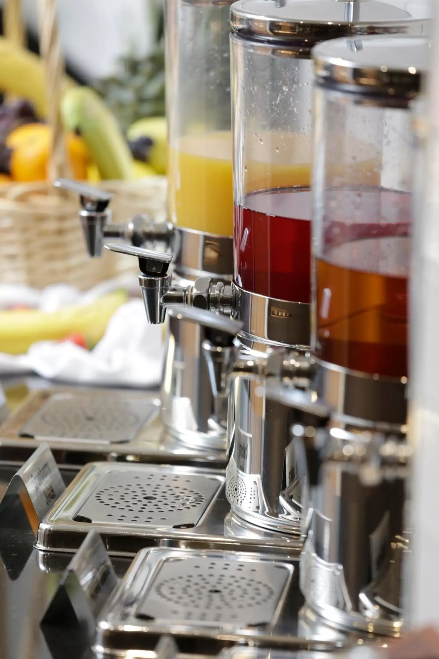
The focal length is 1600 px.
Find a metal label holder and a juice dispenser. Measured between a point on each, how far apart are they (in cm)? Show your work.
Metal label holder: pixel (82, 587), depth ≈ 127.4 cm
Juice dispenser: pixel (360, 331), depth ≈ 118.6 cm
Offset across the image ≈ 29.6 cm
Depth offset = 127.4 - 118.6 = 8.8 cm
Straight-line distance = √(offset across the image² + depth offset²) = √(29.6² + 8.8²) = 30.9 cm
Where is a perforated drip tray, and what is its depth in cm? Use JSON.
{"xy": [149, 512], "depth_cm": 145.3}
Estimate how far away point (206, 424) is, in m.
1.638
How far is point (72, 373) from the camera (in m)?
1.907
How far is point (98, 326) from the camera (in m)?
2.060
